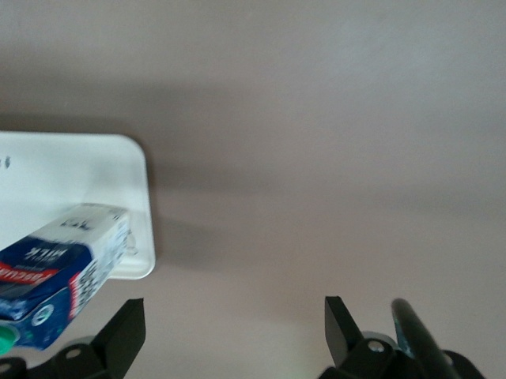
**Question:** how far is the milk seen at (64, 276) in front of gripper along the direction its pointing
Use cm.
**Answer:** 11.9

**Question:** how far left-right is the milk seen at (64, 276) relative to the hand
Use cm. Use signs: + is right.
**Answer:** -16.7

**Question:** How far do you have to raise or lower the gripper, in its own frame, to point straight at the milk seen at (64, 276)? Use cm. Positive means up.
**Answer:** -3.5

